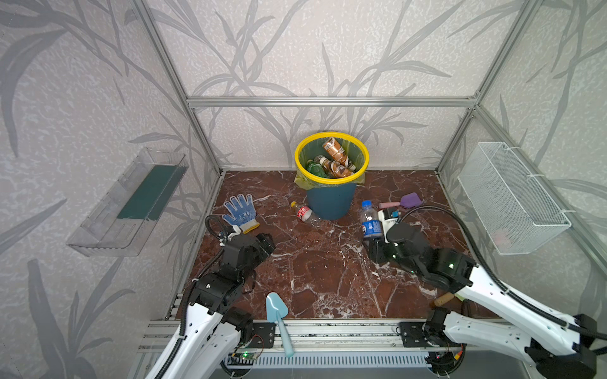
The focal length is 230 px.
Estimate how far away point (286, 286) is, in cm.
85.5
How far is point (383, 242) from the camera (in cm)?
61.9
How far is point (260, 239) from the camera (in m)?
0.68
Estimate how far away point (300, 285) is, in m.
0.86
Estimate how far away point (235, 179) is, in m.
1.21
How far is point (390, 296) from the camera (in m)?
0.83
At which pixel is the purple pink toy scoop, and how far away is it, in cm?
(410, 200), 110.6 cm
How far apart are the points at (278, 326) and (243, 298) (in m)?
0.16
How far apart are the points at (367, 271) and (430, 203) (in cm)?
46.8
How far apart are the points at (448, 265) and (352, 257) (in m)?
0.48
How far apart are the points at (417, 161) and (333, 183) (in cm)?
68.9
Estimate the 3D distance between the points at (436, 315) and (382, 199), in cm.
55.8
